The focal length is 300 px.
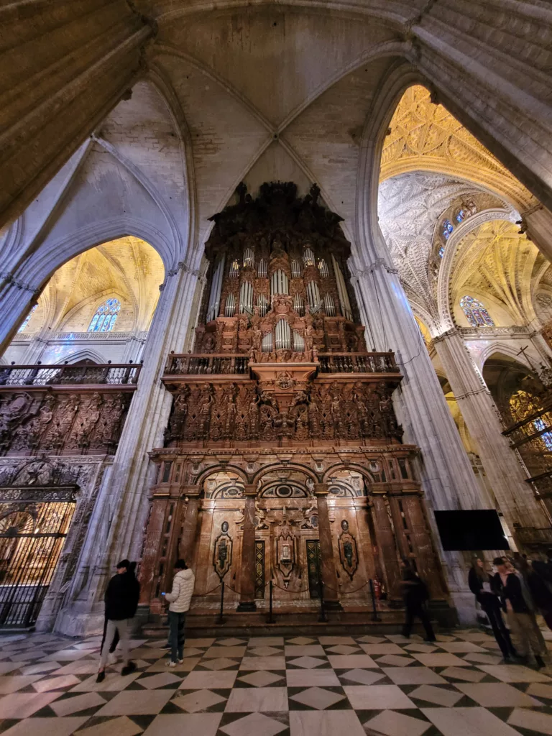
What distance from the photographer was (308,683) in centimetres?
302

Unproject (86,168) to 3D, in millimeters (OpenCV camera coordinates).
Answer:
(-7350, -7741, 11781)

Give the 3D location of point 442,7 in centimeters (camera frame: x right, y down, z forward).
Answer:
(315, -681, 574)

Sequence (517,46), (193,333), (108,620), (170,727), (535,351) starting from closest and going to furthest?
(170,727)
(108,620)
(517,46)
(193,333)
(535,351)

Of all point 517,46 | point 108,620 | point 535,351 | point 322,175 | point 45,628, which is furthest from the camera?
point 535,351

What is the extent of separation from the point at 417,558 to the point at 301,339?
18.1ft

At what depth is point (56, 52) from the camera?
4.74m

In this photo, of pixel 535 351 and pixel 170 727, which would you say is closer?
pixel 170 727

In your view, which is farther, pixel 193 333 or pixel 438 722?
pixel 193 333

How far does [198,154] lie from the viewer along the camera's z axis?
41.2ft

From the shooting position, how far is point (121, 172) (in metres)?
12.0

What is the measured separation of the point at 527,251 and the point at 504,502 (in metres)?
13.6

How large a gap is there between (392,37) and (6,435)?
15324 millimetres

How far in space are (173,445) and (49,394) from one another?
13.1 ft

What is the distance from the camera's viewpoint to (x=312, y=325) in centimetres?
901

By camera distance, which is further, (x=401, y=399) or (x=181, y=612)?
(x=401, y=399)

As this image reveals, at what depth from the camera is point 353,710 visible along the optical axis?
250 cm

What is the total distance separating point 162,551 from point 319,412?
4418 millimetres

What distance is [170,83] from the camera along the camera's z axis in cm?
1074

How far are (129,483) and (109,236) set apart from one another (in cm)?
1046

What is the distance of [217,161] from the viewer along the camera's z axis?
1277 centimetres

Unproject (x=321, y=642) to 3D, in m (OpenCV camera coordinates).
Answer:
(0.68, 4.09, 4.52)

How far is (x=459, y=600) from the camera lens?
528cm
